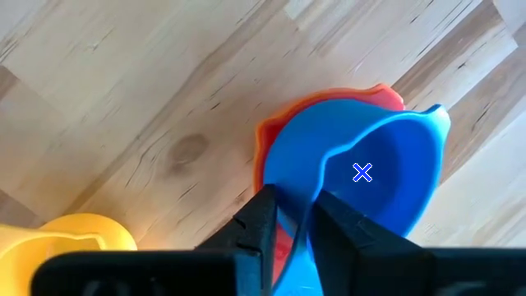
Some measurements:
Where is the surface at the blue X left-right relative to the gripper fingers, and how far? Right by 0.042 metres.
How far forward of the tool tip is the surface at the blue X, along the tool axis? 0.038 metres.
